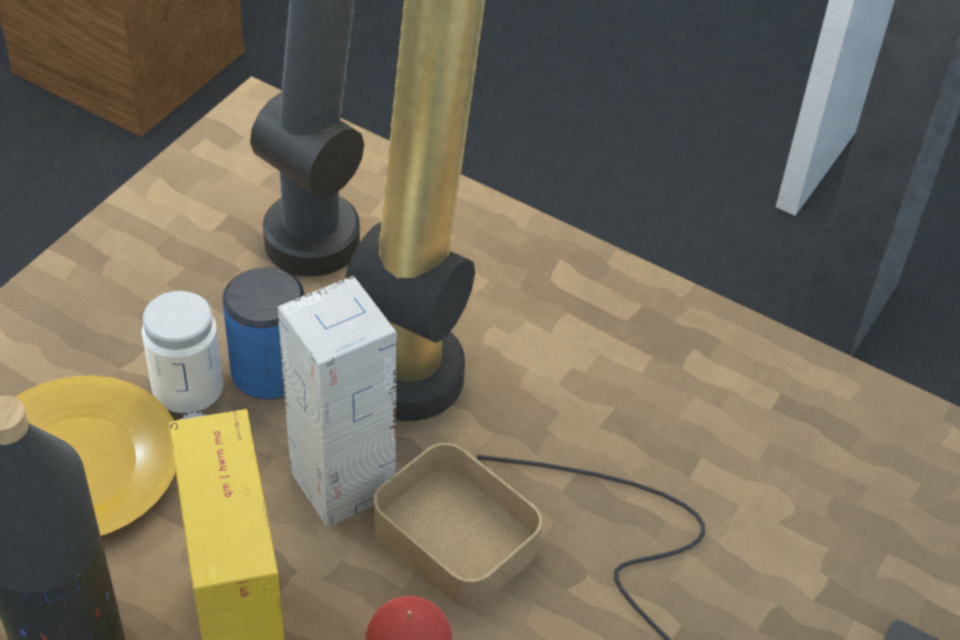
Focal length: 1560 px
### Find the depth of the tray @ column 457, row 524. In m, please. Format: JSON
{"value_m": 1.38}

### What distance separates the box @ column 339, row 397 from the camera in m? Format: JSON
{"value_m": 1.25}

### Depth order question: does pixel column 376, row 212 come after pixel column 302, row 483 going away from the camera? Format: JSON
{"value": true}

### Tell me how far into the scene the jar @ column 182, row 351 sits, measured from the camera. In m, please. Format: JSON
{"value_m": 1.38}

